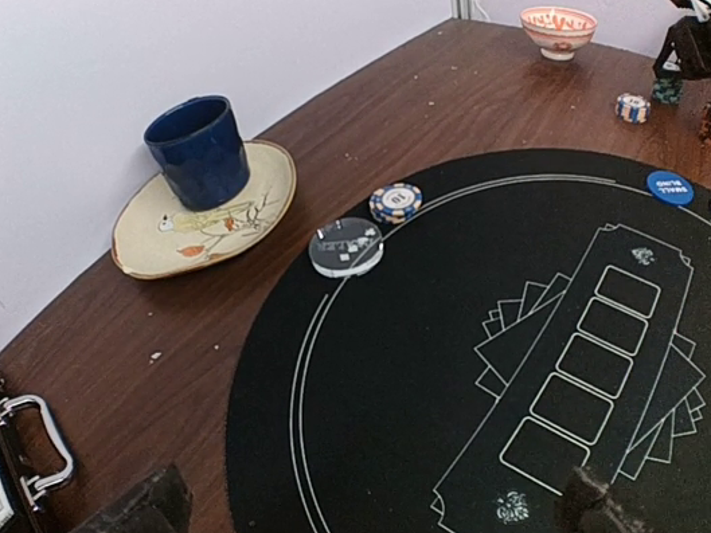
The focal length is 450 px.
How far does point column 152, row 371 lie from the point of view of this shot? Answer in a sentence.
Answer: The distance from the camera to point column 152, row 371 comes out to 32.3 centimeters.
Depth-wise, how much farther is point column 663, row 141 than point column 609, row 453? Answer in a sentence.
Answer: From the viewpoint, point column 663, row 141 is farther than point column 609, row 453 by approximately 18.3 centimeters.
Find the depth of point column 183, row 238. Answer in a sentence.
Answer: Relative to the camera, point column 183, row 238 sits at a depth of 41.2 centimeters.
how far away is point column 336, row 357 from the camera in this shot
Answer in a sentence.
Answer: Point column 336, row 357 has a depth from the camera of 30.1 centimeters.
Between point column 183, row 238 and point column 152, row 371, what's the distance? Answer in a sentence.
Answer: From point column 183, row 238 to point column 152, row 371 it is 14.0 centimeters.
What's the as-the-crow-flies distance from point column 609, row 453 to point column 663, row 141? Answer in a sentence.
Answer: Point column 609, row 453 and point column 663, row 141 sit about 35.9 centimeters from each other.
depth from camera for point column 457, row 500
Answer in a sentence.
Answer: The estimated depth of point column 457, row 500 from the camera is 22.2 centimeters.
